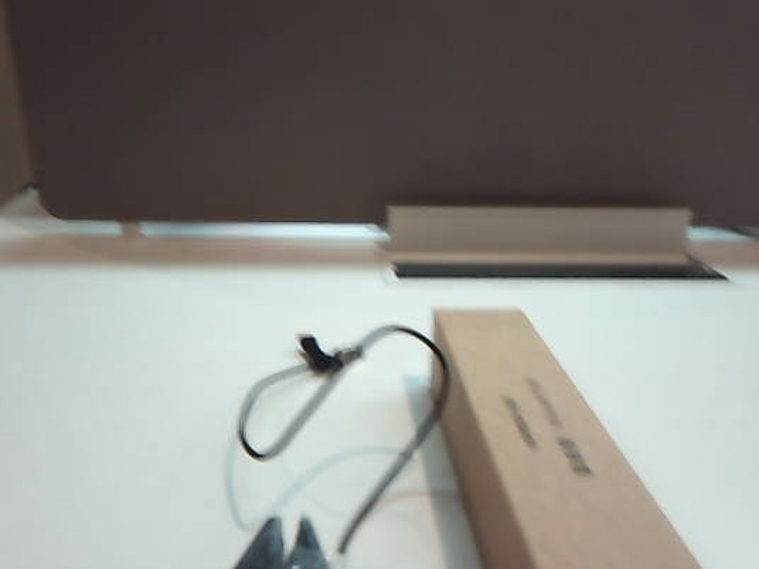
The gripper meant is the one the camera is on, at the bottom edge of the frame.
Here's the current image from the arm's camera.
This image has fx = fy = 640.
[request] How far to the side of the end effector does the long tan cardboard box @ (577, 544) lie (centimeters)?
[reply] right 9.8 cm
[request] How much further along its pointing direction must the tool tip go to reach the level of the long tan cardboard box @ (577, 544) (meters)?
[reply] about 0.112 m
